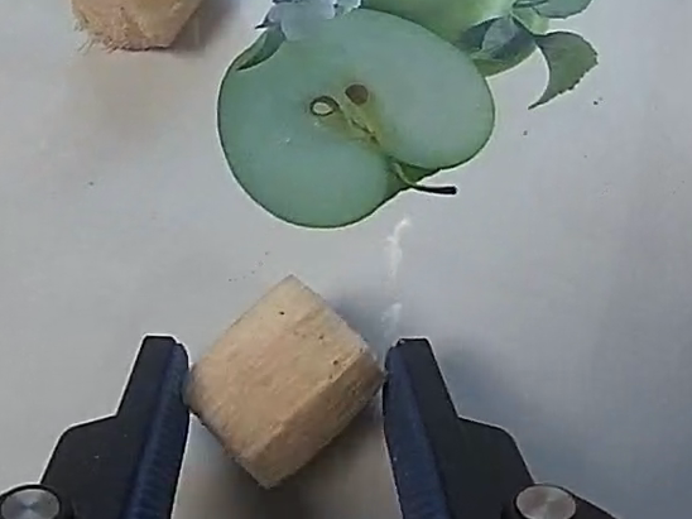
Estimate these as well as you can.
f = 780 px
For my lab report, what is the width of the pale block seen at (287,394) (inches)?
Roughly 1.1 in.
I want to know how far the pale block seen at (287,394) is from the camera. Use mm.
Roughly 114 mm.
